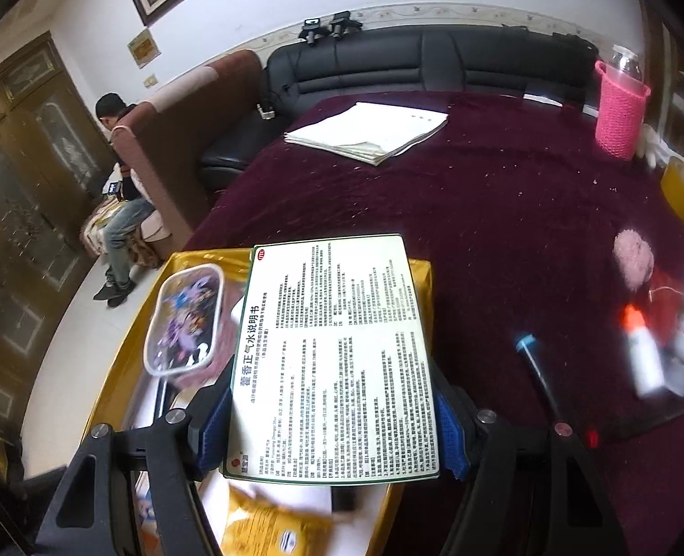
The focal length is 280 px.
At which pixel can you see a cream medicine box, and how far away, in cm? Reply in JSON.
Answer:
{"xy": [340, 353], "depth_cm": 9.0}

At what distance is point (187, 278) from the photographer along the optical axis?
0.672ft

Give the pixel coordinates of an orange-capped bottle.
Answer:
(643, 353)

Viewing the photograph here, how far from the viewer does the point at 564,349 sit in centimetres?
14.2

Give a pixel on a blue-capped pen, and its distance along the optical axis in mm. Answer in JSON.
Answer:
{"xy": [535, 367], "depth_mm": 137}

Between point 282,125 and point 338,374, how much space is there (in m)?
1.384

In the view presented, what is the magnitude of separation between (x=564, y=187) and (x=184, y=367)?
0.385 meters

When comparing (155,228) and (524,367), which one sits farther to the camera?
(155,228)

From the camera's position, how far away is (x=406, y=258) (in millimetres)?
114

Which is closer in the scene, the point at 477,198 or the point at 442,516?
the point at 442,516

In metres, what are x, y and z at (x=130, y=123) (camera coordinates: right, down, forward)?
(-0.780, -0.590, 0.720)

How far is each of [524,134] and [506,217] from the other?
20.1cm

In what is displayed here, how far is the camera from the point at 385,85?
1.043 m

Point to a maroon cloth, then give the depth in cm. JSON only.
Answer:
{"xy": [505, 205], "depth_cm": 22.9}

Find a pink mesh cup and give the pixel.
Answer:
(618, 113)

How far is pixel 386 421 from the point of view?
0.077 m

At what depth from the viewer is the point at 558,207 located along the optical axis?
0.214 m

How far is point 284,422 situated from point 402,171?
0.919 ft

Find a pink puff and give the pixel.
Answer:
(634, 257)

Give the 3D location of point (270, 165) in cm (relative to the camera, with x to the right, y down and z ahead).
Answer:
(-9.5, -15.2, 35.4)

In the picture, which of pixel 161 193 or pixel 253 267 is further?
pixel 161 193

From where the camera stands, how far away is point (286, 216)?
0.928 feet

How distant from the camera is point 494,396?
14.1 centimetres
